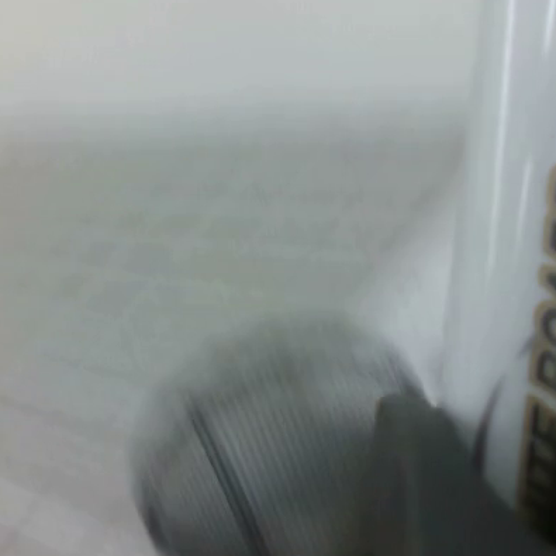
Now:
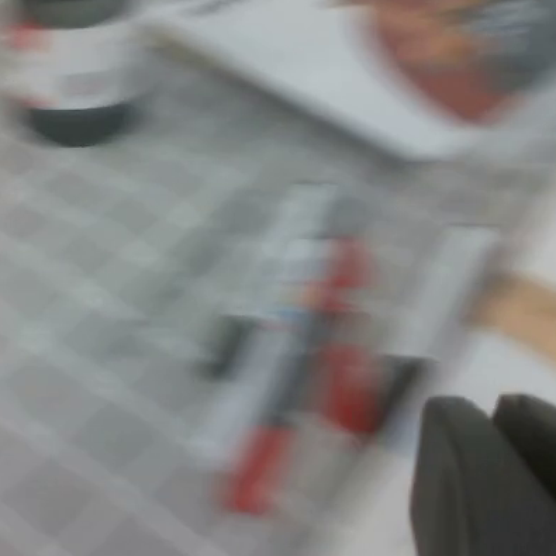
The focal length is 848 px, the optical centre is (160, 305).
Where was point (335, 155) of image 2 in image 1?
out of view
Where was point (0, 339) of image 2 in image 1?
out of view
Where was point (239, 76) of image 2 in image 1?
out of view
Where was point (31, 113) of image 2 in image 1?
out of view
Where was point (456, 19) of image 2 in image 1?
out of view
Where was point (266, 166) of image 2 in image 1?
out of view
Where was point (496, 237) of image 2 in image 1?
out of view
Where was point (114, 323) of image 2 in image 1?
out of view
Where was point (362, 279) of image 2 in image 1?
out of view
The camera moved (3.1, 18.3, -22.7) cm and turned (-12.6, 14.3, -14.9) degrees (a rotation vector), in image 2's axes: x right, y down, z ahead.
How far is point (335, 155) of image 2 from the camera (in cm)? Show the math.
Match in image 1: out of view, so can't triangulate
Estimated depth ~ 51.9 cm
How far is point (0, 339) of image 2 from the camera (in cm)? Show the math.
Match in image 1: out of view, so can't triangulate
Estimated depth ~ 41.4 cm
